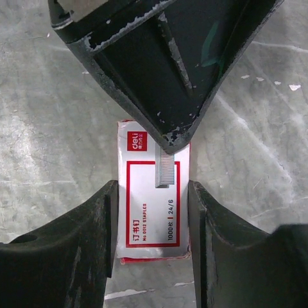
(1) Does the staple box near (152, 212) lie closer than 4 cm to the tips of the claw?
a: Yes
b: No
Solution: a
